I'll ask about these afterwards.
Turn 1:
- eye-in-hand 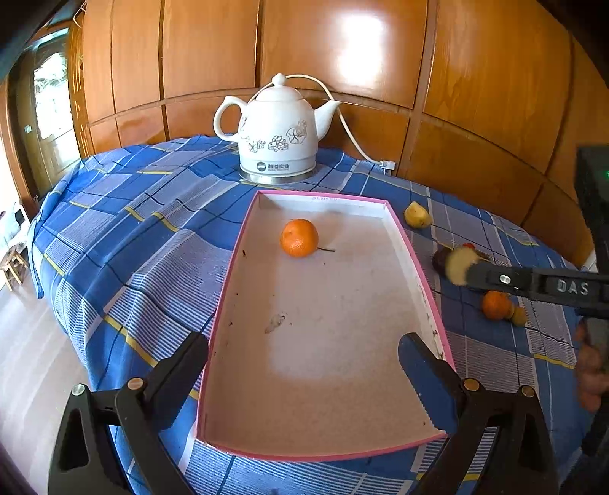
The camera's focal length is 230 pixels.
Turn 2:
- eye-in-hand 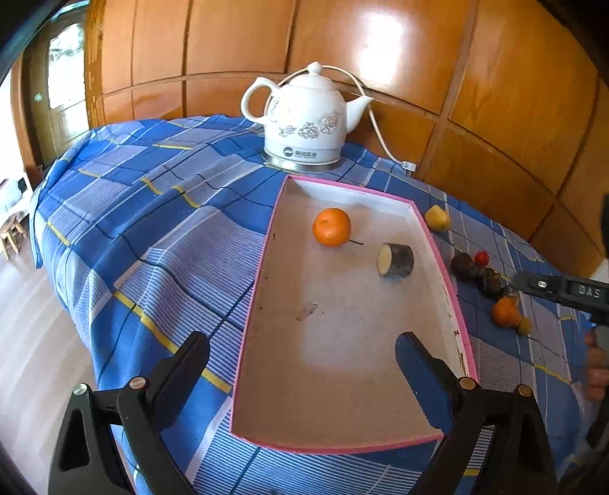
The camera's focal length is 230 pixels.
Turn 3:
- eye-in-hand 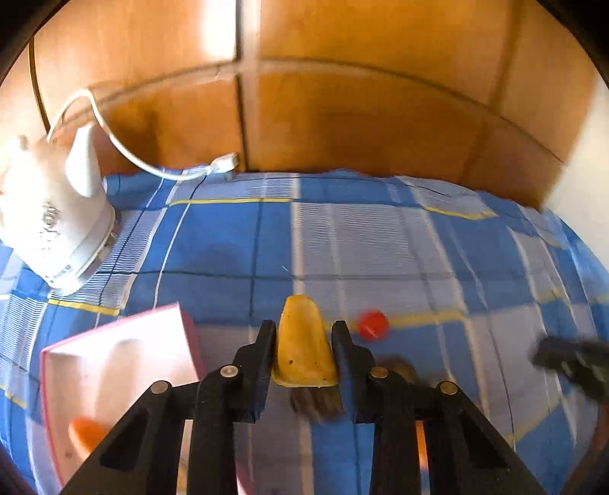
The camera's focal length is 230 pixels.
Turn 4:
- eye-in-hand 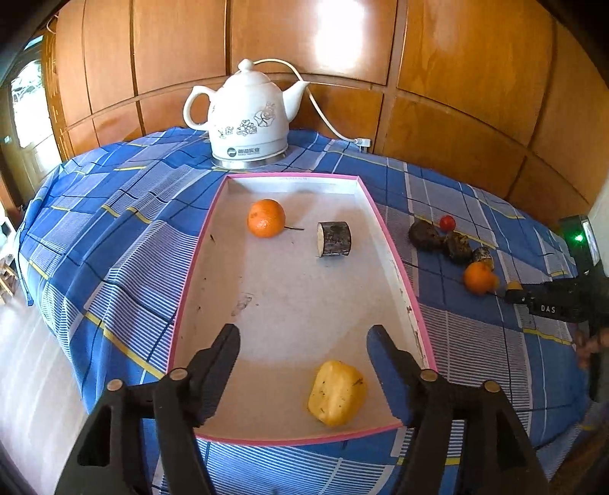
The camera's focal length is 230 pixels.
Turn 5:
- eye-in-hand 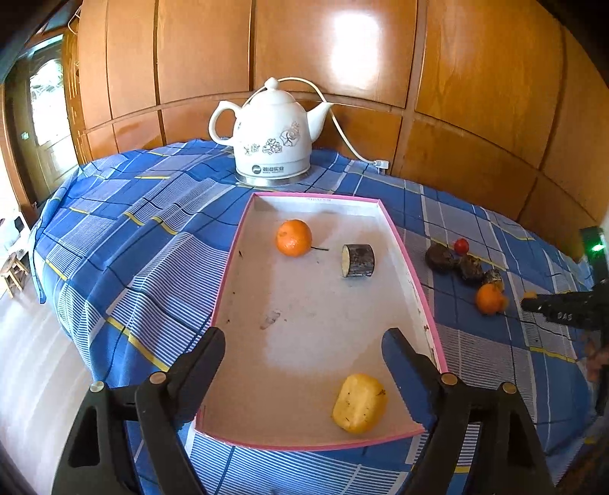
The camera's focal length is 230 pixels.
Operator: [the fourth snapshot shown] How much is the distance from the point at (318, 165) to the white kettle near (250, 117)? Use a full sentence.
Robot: Measured point to point, the point at (318, 165) and the white kettle near (250, 117) are 14.8 centimetres apart.
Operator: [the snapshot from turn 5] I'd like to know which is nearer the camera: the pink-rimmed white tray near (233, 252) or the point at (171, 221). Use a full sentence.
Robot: Looking at the pink-rimmed white tray near (233, 252) and the point at (171, 221), the camera sits closer to the pink-rimmed white tray near (233, 252).
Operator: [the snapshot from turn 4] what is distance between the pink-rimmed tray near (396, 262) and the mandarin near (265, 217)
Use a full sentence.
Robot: The distance from the pink-rimmed tray near (396, 262) to the mandarin near (265, 217) is 13.4 centimetres.
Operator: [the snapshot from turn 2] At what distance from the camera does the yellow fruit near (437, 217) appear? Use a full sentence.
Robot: The image puts the yellow fruit near (437, 217) at a depth of 31.3 centimetres.
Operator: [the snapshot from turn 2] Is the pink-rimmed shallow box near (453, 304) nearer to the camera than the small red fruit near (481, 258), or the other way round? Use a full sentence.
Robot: Of the pink-rimmed shallow box near (453, 304) and the small red fruit near (481, 258), the one nearer the lens is the pink-rimmed shallow box.
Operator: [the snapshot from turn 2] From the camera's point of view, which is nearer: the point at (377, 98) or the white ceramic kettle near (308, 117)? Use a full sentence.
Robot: Of the point at (377, 98) and the white ceramic kettle near (308, 117), the one in front from the camera's view is the white ceramic kettle near (308, 117).
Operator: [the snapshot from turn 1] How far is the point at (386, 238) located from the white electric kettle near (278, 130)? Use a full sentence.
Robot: The distance from the point at (386, 238) to the white electric kettle near (278, 130) is 23.8 centimetres.
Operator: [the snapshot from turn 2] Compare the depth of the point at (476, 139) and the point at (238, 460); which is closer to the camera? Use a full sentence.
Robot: Of the point at (476, 139) and the point at (238, 460), the lower depth value goes to the point at (238, 460).
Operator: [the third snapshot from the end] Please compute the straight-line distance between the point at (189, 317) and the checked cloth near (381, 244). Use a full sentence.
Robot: The distance of the point at (189, 317) from the checked cloth near (381, 244) is about 20.3 centimetres.
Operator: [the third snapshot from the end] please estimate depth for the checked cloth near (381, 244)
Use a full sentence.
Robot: As far as I can tell, the checked cloth near (381, 244) is 24.5 centimetres from the camera.
